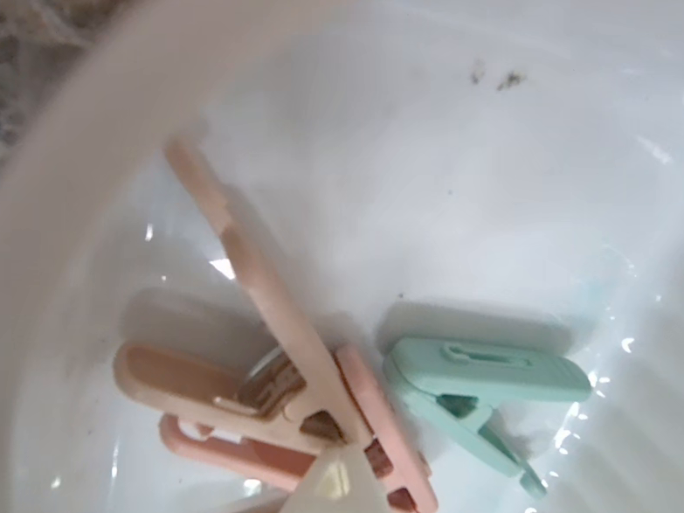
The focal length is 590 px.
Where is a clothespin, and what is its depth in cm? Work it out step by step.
Pixel: (448, 379)
Edge pixels: (454, 440), (517, 348)
Apparent span = sqrt((517 - 454)^2 + (440 - 348)^2) = 112 px
Physical span: about 2.6 cm
Depth = focal length * physical span / apparent span = 590 * 2.6 / 112 = 13.7 cm
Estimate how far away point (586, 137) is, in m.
0.123
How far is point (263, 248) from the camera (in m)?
0.112
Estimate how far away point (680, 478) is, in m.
0.154
